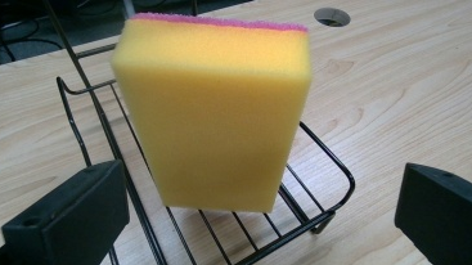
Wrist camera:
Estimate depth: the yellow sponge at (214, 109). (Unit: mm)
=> The depth of the yellow sponge at (214, 109) is 106 mm.
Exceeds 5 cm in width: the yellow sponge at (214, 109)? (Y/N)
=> Y
